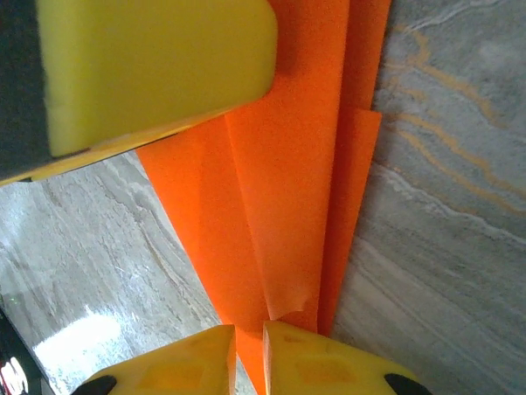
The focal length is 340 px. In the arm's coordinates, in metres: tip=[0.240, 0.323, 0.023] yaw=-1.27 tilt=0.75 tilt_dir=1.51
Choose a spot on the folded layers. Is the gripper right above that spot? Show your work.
Folded layers: pixel (289, 192)
Spot straight below the gripper: (261, 332)
Offset right in the image ≈ 0.012 m
Offset up in the image ≈ 0.041 m
Image right, in the arm's axes = (cos(yaw), sin(yaw)) = (cos(-1.27), sin(-1.27)) = (0.296, -0.955)
Image up, in the arm's axes = (-sin(yaw), cos(yaw)) = (0.955, 0.296)
Move = offset right × image right + offset up × image up = 0.012 × (0.296, -0.955) + 0.041 × (0.955, 0.296) = (0.043, 0.001) m
Goal = tip + move = (0.240, 0.323) + (0.043, 0.001) = (0.283, 0.324) m
Length of the move = √(0.043² + 0.001²) = 0.043 m
Lined up (within 0.02 m)? 0.043 ≥ 0.02, so no
